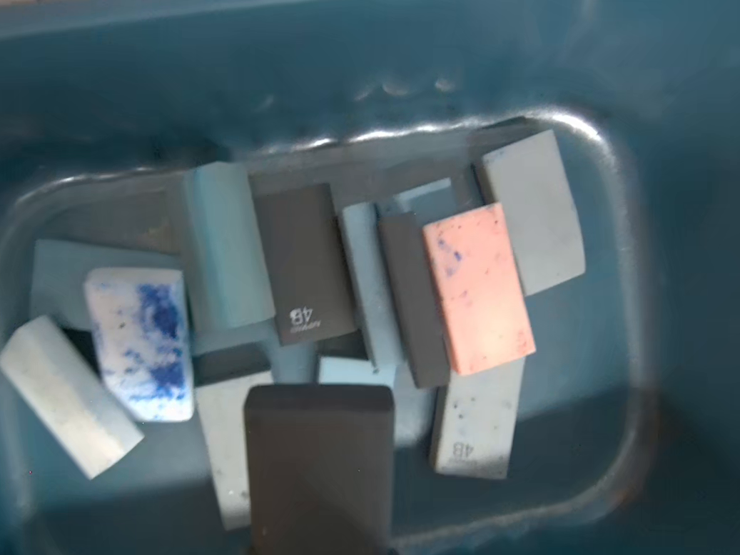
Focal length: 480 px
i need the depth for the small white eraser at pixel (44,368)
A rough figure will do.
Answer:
13 centimeters
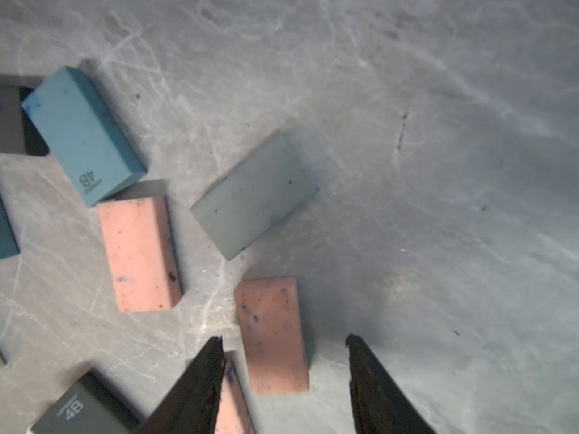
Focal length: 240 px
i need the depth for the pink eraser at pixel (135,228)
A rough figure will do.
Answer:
10 centimeters
